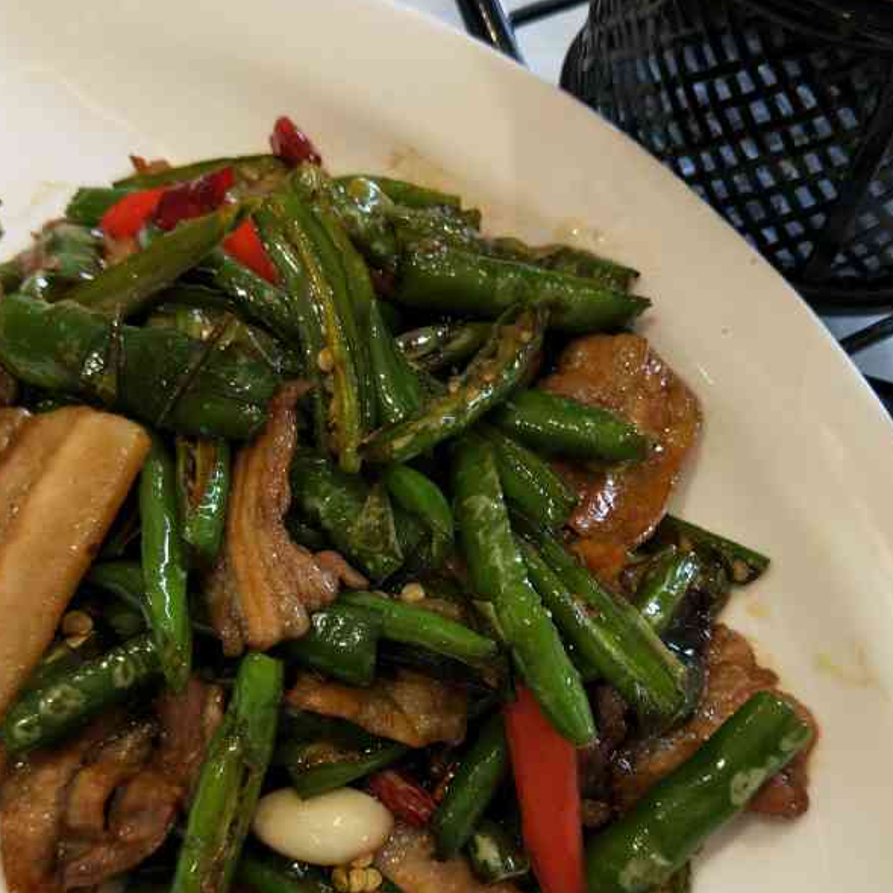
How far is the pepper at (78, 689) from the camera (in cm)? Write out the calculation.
Opposite edges: (0, 737), (154, 648)
Physical size ≈ 3.9 cm
Size in pixels = √((154 - 0)² + (737 - 648)²) = 178 px
Focal length ≈ 1020 px
Depth = focal length × physical size / size in pixels = 1020 × 3.9 / 178 = 22.3 cm
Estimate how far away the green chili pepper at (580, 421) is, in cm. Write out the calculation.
Opposite edges: (497, 410), (645, 451)
Physical size ≈ 3.8 cm
Size in pixels = √((645 - 497)² + (451 - 410)²) = 154 px
Depth = focal length × physical size / size in pixels = 1020 × 3.8 / 154 = 25.2 cm
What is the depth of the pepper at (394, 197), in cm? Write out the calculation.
Opposite edges: (336, 189), (460, 199)
Physical size ≈ 3.5 cm
Size in pixels = √((460 - 336)² + (199 - 189)²) = 124 px
Depth = focal length × physical size / size in pixels = 1020 × 3.5 / 124 = 28.8 cm
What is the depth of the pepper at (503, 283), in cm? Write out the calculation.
Opposite edges: (395, 271), (645, 310)
Physical size ≈ 6.6 cm
Size in pixels = √((645 - 395)² + (310 - 271)²) = 253 px
Depth = focal length × physical size / size in pixels = 1020 × 6.6 / 253 = 26.6 cm
